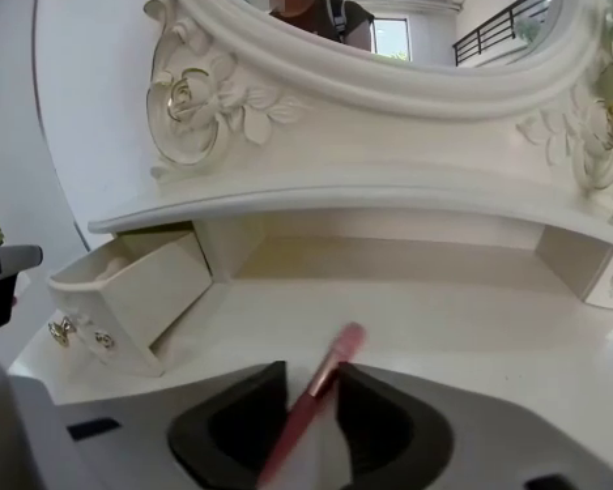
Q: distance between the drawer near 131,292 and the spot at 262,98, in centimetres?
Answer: about 21.0 centimetres
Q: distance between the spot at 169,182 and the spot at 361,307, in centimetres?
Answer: about 30.1 centimetres
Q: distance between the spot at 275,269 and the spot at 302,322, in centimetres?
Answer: about 7.4 centimetres
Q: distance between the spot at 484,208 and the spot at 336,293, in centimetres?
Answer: about 12.0 centimetres
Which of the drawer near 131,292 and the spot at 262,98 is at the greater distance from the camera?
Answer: the spot at 262,98
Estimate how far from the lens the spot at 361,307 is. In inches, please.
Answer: about 5.6 inches
